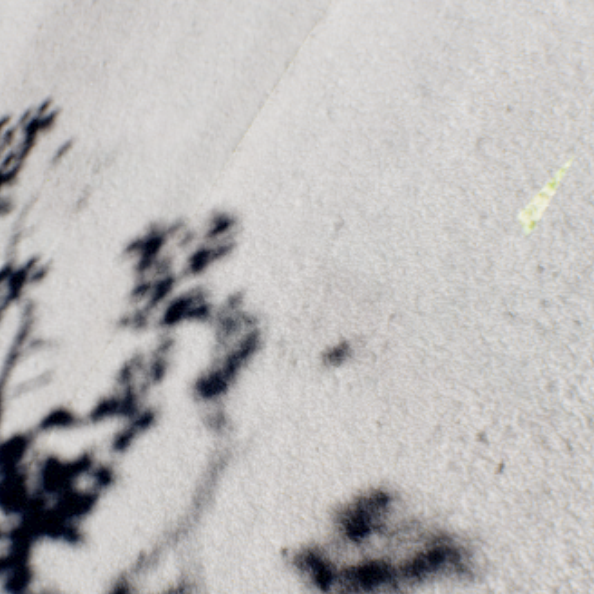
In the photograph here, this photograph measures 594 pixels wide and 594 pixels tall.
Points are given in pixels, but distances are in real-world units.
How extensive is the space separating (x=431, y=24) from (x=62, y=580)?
13.8 feet

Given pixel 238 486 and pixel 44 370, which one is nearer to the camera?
pixel 238 486

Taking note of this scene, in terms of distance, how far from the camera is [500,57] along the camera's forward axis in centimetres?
367

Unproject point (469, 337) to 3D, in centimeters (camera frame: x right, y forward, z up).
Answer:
(86, 311, -22)

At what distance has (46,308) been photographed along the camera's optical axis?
4241mm

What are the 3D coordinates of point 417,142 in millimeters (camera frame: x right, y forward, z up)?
(698, 3652, 926)

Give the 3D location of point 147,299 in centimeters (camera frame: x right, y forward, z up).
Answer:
(-105, 392, -2)

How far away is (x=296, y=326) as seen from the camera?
3466 millimetres

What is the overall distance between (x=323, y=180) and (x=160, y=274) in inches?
50.0

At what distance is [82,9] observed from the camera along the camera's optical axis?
550cm

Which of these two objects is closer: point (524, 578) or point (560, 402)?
point (524, 578)

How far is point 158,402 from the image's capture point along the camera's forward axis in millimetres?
3589

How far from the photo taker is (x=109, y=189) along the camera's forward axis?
4.47 m

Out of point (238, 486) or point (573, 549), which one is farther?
point (238, 486)

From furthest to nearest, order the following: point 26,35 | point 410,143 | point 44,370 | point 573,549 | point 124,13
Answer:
point 26,35 → point 124,13 → point 44,370 → point 410,143 → point 573,549

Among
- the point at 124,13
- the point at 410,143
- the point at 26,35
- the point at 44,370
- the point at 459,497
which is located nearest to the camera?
the point at 459,497

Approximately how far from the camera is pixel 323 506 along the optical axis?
303cm

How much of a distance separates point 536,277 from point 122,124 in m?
3.36

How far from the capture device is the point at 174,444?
3.44 m

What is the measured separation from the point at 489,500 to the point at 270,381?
1280 mm

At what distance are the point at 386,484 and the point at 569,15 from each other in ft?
9.36

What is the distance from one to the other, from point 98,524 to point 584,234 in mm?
3159

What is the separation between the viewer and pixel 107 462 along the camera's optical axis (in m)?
3.55
